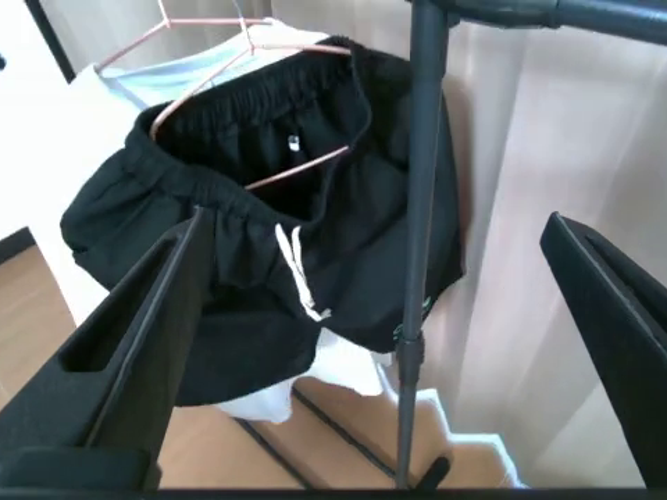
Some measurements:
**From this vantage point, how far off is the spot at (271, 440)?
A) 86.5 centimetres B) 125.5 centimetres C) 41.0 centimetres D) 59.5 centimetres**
B) 125.5 centimetres

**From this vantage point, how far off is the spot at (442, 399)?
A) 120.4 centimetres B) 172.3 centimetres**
A) 120.4 centimetres

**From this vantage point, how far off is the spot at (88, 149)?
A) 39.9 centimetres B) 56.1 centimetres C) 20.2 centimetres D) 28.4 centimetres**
B) 56.1 centimetres

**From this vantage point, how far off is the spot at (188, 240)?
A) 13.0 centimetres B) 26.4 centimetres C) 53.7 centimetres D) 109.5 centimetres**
A) 13.0 centimetres

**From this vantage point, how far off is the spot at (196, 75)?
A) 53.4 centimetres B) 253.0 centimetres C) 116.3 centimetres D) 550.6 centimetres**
A) 53.4 centimetres

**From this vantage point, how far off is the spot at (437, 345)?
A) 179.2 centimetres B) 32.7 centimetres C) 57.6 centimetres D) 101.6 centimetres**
D) 101.6 centimetres

